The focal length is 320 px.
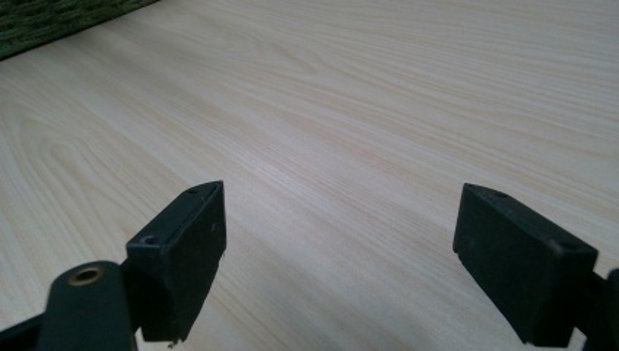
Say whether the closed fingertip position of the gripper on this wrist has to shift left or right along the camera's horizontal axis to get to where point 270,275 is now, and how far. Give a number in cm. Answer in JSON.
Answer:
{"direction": "left", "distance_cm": 2.6}

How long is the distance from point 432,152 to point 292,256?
100mm

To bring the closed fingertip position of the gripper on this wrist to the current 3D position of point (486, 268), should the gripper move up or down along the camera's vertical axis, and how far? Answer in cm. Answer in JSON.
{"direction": "down", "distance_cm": 1.8}

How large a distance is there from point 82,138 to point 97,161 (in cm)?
3.3

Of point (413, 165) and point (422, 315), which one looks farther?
point (413, 165)

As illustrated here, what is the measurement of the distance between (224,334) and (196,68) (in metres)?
0.220

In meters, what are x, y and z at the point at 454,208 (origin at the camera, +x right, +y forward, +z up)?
(0.072, 0.155, -0.016)

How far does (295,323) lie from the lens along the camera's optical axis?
12.5 cm

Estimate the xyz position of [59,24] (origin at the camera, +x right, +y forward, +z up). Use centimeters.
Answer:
(-26.0, 32.8, 15.7)

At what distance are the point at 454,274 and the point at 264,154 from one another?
11.9cm

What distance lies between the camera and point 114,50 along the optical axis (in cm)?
30.8

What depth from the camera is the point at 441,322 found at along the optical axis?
4.76 inches

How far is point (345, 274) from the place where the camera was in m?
0.137

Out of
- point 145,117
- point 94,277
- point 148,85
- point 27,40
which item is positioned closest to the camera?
point 94,277

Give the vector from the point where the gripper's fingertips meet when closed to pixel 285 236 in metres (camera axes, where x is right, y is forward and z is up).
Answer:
(-0.020, 0.040, -0.023)

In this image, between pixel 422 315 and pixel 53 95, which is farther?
pixel 53 95

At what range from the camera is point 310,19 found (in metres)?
0.317

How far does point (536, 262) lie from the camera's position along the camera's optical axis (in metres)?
0.066

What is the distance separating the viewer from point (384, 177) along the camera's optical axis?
17.2cm

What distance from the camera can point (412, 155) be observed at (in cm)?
18.1

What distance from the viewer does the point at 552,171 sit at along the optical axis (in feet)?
0.543

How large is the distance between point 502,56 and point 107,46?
36.3 cm

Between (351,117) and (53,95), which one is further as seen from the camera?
(53,95)

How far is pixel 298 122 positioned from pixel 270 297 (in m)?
0.116

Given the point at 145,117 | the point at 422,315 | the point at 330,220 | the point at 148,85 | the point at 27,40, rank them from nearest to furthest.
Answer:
the point at 422,315 < the point at 330,220 < the point at 145,117 < the point at 148,85 < the point at 27,40

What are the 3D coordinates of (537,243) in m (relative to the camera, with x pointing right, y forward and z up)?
(0.048, 0.066, -0.014)

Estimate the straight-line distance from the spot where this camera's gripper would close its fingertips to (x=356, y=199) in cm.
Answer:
5.4
